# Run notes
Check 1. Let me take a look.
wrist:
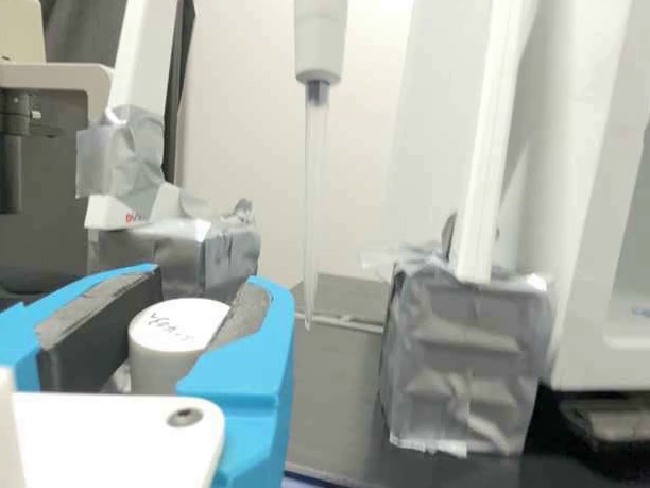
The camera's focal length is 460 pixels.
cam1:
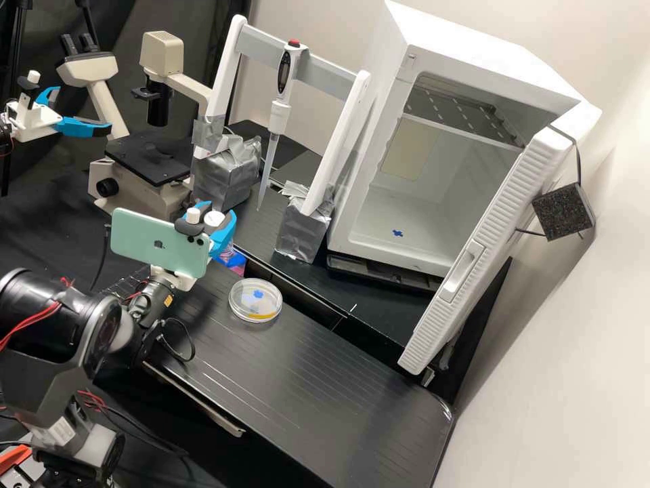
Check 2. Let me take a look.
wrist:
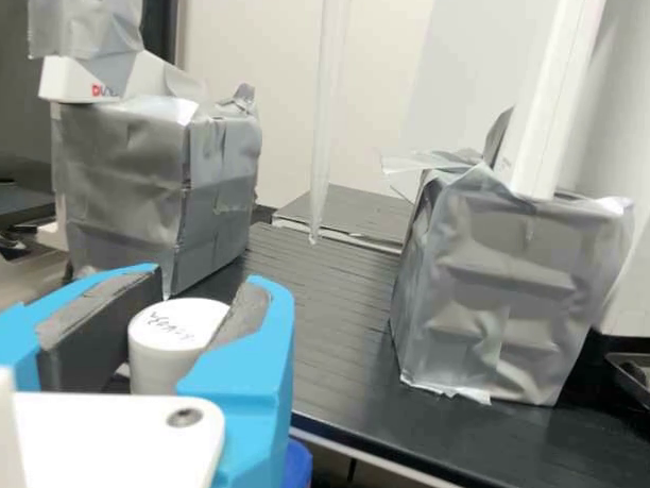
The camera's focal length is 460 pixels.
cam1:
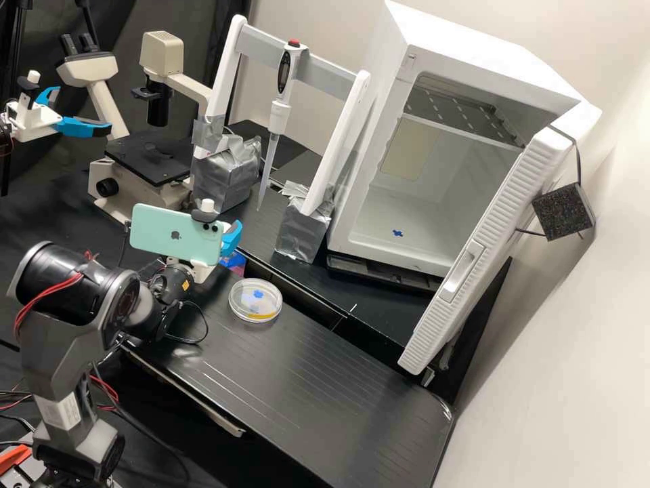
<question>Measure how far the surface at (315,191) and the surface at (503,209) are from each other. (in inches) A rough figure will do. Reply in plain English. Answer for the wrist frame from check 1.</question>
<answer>It comes to 6 inches.</answer>
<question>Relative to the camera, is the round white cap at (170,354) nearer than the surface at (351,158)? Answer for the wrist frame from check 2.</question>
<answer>yes</answer>
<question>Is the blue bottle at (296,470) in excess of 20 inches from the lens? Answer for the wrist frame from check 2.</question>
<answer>no</answer>
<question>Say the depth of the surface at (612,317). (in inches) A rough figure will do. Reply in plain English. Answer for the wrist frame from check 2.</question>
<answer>I'd say 10 inches.</answer>
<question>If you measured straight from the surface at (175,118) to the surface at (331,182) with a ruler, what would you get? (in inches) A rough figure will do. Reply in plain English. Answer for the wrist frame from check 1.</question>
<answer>18 inches</answer>
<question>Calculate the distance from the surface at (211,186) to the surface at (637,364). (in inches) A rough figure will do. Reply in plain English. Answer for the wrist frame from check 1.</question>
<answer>About 45 inches apart.</answer>
